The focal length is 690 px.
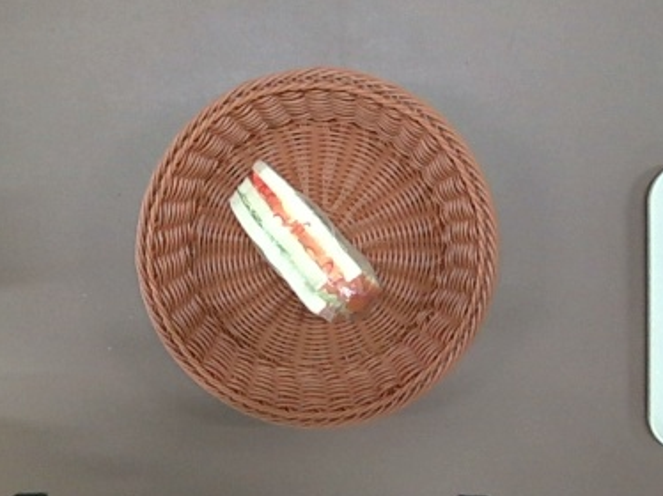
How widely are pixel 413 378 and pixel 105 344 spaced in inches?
11.01

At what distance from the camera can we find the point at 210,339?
0.59 metres

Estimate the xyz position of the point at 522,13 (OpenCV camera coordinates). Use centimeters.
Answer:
(16.0, -19.8, 59.5)

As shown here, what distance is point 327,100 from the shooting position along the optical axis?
559 millimetres

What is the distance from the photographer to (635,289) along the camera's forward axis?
62.5cm

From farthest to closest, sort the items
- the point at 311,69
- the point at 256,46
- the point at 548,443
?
the point at 548,443 > the point at 256,46 > the point at 311,69

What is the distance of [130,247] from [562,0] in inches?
16.84

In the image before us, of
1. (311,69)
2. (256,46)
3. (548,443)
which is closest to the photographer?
(311,69)

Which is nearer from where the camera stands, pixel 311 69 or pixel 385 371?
pixel 311 69

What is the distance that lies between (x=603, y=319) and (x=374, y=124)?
0.27m

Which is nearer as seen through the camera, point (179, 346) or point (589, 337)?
point (179, 346)

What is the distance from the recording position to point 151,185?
547 mm

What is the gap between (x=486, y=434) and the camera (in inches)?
25.10

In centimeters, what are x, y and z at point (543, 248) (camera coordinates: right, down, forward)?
(18.8, 0.1, 61.9)

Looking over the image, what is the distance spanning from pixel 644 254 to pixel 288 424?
35.0 centimetres

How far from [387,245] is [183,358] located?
19.9 centimetres

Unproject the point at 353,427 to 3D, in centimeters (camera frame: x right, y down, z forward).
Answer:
(2.0, 16.8, 63.4)

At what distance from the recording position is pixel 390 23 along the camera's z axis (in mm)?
593

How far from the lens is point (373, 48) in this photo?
595 millimetres

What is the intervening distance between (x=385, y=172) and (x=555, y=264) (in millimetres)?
176

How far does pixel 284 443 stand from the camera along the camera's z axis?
634 mm

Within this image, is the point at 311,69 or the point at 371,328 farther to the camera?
the point at 371,328

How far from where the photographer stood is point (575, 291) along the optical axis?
0.62m
